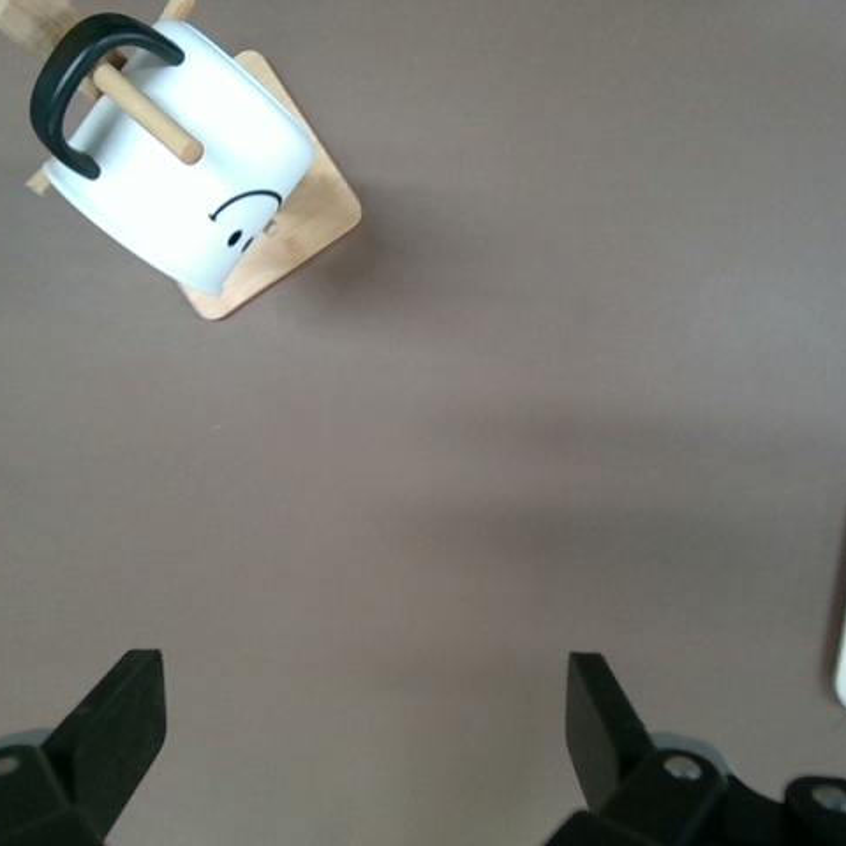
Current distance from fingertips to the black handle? 0.25 m
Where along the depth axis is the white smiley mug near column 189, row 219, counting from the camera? 0.29 m
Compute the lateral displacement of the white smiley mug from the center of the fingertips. 0.08 m to the left
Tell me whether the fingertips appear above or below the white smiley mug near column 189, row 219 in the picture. below
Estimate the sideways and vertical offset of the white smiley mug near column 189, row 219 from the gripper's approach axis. 0.08 m to the left; 0.14 m up
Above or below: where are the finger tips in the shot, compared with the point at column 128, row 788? above
